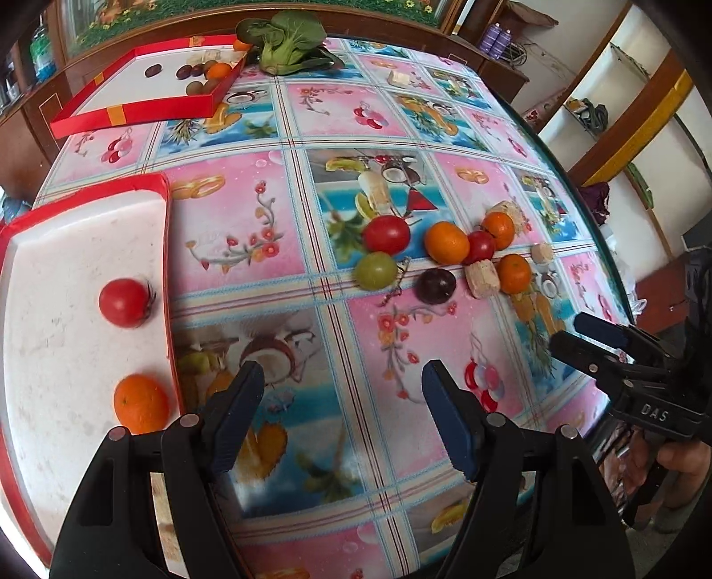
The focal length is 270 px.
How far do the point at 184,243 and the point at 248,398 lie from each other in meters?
0.135

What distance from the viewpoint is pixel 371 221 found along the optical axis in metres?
0.185

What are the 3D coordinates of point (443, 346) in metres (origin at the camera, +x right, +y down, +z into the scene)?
(0.073, 0.039, 0.184)

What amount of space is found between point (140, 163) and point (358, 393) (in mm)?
278

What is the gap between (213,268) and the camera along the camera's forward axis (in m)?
0.171

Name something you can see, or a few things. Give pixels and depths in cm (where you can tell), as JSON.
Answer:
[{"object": "worktop", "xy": [276, 214], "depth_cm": 19.7}, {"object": "red-rimmed white tray", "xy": [66, 249]}, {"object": "orange mandarin", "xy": [446, 242], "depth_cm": 18.8}, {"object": "green tomato", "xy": [376, 271], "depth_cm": 17.2}, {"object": "leafy green vegetable", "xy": [285, 38]}, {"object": "red tomato", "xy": [386, 234], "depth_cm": 17.9}]

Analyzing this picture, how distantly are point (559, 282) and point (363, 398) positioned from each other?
0.878ft

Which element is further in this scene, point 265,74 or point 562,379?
point 265,74

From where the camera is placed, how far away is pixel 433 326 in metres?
0.188

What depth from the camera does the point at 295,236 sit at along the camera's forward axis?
0.632 ft

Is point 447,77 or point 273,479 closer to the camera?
point 273,479

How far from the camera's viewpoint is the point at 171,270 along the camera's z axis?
163mm

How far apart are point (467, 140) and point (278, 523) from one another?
44.8 centimetres

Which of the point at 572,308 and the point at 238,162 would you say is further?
the point at 572,308

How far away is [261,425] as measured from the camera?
0.142 m

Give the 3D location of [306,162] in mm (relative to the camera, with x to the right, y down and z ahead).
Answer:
(-31, -114, 222)

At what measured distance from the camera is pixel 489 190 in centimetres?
27.1

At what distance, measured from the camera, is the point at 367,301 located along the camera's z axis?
7.28 inches
